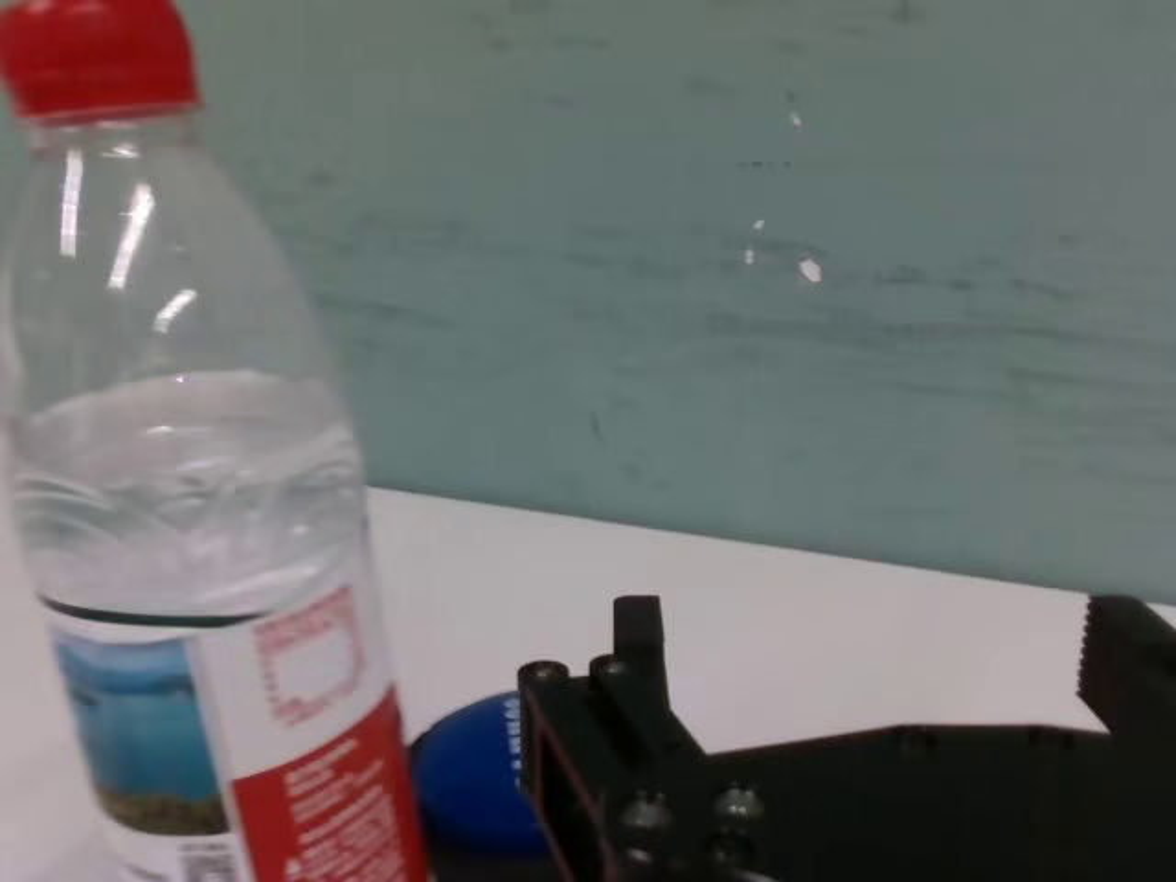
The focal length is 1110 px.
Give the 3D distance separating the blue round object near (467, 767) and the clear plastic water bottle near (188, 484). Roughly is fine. I'd say 0.13 m.
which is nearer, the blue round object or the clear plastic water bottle The clear plastic water bottle is closest.
